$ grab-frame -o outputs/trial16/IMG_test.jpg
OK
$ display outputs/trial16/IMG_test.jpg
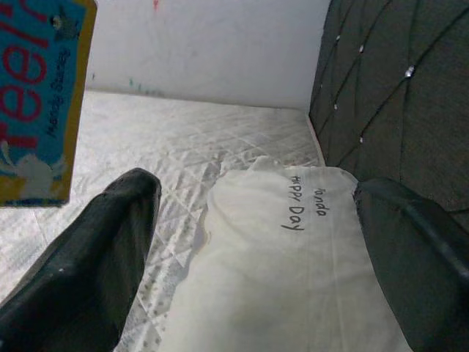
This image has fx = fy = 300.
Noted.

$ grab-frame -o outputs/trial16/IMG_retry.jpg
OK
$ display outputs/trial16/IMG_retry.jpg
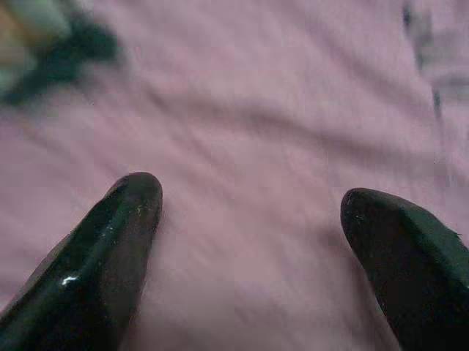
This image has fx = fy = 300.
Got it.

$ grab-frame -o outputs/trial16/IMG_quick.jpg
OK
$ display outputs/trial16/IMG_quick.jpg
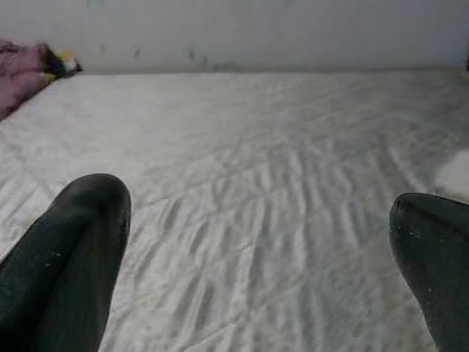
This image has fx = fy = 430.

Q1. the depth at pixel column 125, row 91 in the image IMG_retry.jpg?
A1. 14.3 cm

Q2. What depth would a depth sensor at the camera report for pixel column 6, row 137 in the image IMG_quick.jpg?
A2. 100.8 cm

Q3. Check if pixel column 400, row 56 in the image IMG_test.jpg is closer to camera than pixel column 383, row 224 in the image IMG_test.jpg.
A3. no

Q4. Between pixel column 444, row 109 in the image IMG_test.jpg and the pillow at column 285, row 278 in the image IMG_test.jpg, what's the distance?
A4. 29.0 cm

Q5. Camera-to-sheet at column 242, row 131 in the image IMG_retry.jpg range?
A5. 13.8 cm

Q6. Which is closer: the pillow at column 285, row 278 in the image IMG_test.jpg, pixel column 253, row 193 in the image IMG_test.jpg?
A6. the pillow at column 285, row 278 in the image IMG_test.jpg

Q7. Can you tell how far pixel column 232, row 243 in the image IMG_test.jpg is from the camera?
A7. 42.3 cm

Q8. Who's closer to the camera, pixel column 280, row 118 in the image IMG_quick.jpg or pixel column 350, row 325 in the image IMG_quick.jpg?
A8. pixel column 350, row 325 in the image IMG_quick.jpg

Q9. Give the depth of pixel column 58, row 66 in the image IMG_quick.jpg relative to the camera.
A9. 138.8 cm

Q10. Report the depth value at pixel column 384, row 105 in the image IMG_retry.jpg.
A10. 16.5 cm

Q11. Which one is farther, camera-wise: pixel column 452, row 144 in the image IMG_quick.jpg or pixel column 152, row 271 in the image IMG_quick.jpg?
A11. pixel column 452, row 144 in the image IMG_quick.jpg

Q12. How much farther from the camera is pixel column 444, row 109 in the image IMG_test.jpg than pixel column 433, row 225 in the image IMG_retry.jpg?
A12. 30.6 cm

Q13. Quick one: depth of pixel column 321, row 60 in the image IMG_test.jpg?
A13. 115.0 cm

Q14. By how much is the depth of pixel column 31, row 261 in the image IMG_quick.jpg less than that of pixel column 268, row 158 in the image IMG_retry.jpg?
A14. 6.7 cm

